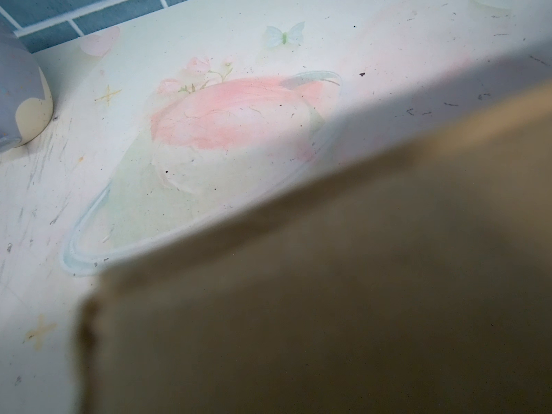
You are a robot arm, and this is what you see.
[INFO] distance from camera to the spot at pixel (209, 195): 194 millimetres
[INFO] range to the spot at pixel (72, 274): 187 millimetres
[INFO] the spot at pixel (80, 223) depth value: 206 millimetres
